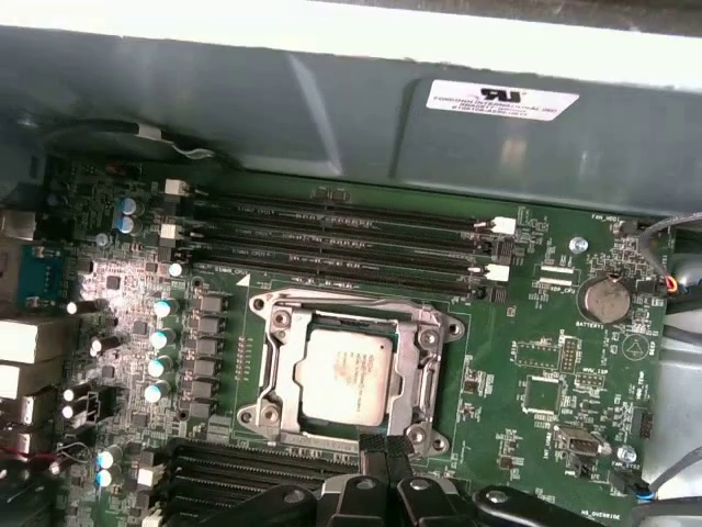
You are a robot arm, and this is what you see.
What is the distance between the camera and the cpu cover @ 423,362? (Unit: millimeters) ~203 millimeters
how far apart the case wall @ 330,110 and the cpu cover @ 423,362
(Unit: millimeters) ~128 millimeters
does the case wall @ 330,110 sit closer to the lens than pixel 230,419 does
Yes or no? yes
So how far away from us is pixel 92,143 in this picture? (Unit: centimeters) ~18.5 centimeters
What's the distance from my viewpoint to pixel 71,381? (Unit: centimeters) ~21.7 centimeters
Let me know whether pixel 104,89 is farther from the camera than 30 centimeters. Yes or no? no
